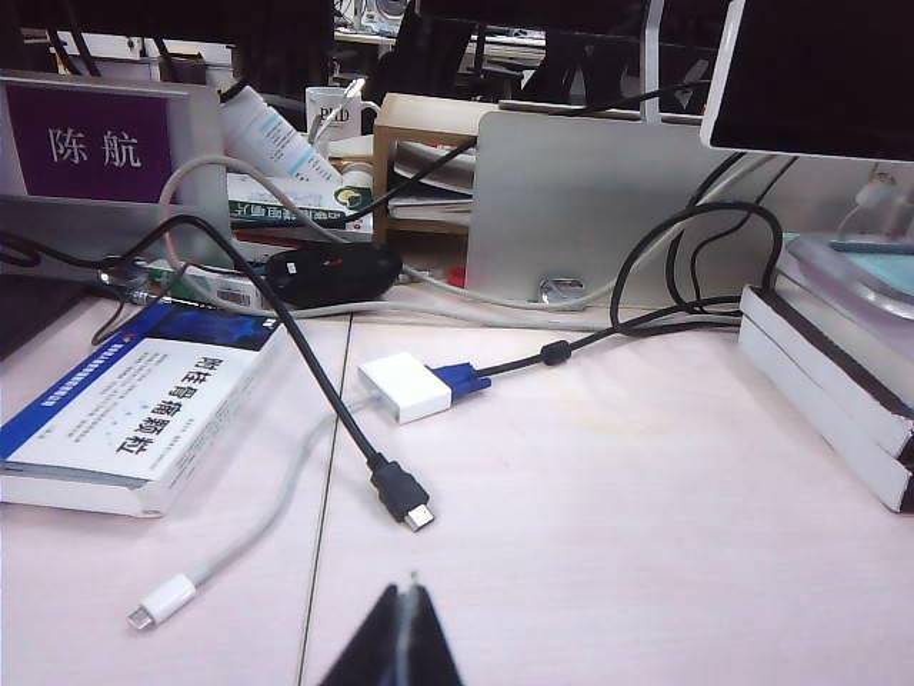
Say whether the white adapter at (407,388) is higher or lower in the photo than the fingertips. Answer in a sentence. The white adapter at (407,388) is higher in the photo.
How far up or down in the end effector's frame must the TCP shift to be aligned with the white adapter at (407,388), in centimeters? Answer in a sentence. For the arm to point straight at the white adapter at (407,388), its up/down shift in the gripper's frame is 14.8 centimeters down.
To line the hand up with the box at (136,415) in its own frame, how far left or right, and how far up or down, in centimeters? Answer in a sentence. The alignment correction needed for the box at (136,415) in the gripper's own frame is 17.5 centimeters left and 12.7 centimeters down.
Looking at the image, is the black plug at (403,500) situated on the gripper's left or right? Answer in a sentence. Measured against the claw, the black plug at (403,500) lies left.
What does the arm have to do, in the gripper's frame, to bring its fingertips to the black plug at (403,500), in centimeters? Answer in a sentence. Measured from the fingertips in the gripper's frame, the black plug at (403,500) lies 2.6 centimeters left, 15.1 centimeters down and 18.6 centimeters forward.
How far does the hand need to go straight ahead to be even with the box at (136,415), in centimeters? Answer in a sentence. The along-axis distance from the fingertips to the box at (136,415) works out to 22.6 centimeters.
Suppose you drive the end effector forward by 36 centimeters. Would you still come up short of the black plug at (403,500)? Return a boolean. False
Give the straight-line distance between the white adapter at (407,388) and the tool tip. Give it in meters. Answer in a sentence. The white adapter at (407,388) sits 0.325 meters from the gripper's fingertips.
